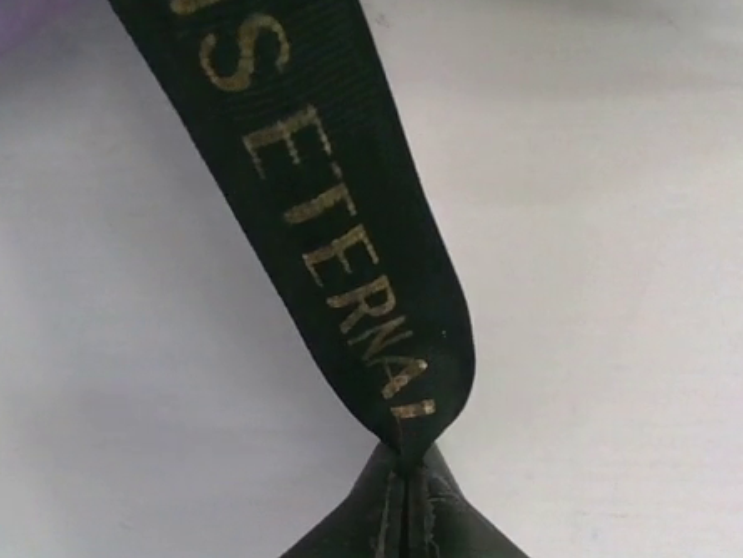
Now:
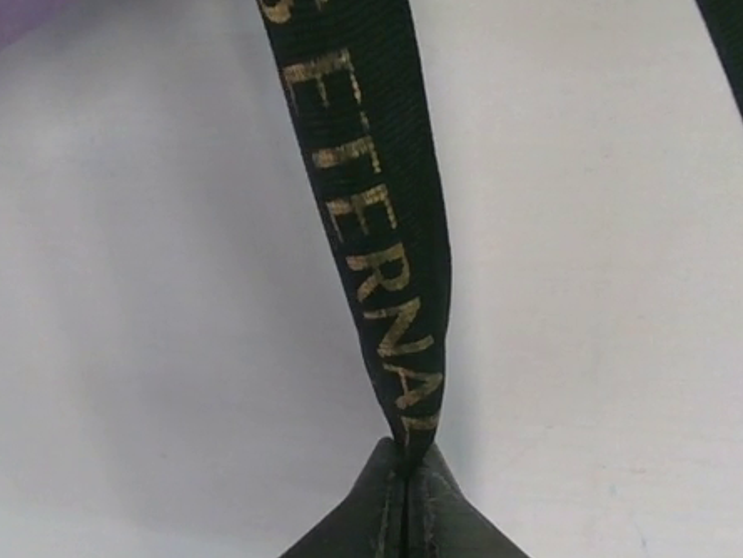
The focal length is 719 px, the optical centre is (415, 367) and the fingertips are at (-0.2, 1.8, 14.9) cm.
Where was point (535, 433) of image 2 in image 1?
[504, 459]
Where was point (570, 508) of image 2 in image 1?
[540, 527]
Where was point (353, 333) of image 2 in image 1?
[309, 357]
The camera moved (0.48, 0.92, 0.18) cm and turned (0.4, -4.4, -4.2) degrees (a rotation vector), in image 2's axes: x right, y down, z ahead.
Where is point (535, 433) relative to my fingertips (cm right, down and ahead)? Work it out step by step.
In image 1: (504, 459)
Lens distortion: small
Without the rotation = (504, 459) rotated by (-0.4, 4.4, 4.2) degrees = (553, 474)
Disparity in y = 474 − 433 = 41 px
Pixels from centre = 474 − 367 = 107 px
Depth = (focal length × move down − pixels from centre × move ahead) / disparity = (719 × 0.92 − 107 × 0.18) / 41 = (661.48 − 19.26) / 41 = 642.22 / 41 = 15.7 cm
Right of the camera = (x − centre x) × depth / focal length = (535 − 415) × 15.7 / 719 = 2.6 cm
Down from the camera = (y − centre y) × depth / focal length = (433 − 367) × 15.7 / 719 = 1.4 cm
Offset = (right, down, depth) − fingertips = (2.6, 1.4, 15.7) − (-0.2, 1.8, 14.9) = (2.8, -0.4, 0.8) cm
Between the fingers? maybe
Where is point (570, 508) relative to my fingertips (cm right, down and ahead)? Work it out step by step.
In image 1: (540, 527)
Lens distortion: small
Without the rotation = (540, 527) rotated by (-0.4, 4.4, 4.2) degrees = (585, 546)
Disparity in y = 546 − 508 = 38 px
Pixels from centre = 546 − 367 = 179 px
Depth = (focal length × move down − pixels from centre × move ahead) / disparity = (719 × 0.92 − 179 × 0.18) / 38 = (661.48 − 32.22) / 38 = 629.26 / 38 = 16.6 cm
Right of the camera = (x − centre x) × depth / focal length = (570 − 415) × 16.6 / 719 = 3.6 cm
Down from the camera = (y − centre y) × depth / focal length = (508 − 367) × 16.6 / 719 = 3.3 cm
Offset = (right, down, depth) − fingertips = (3.6, 3.3, 16.6) − (-0.2, 1.8, 14.9) = (3.8, 1.5, 1.7) cm
Between the fingers? no
